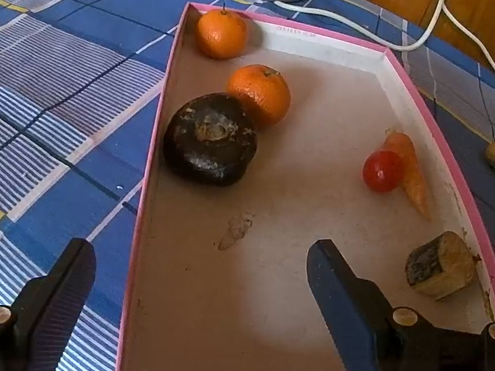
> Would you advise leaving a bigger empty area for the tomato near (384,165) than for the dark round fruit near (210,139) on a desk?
no
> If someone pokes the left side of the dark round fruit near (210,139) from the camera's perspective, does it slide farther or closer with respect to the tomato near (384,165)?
closer
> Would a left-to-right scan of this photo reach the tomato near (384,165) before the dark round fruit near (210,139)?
no
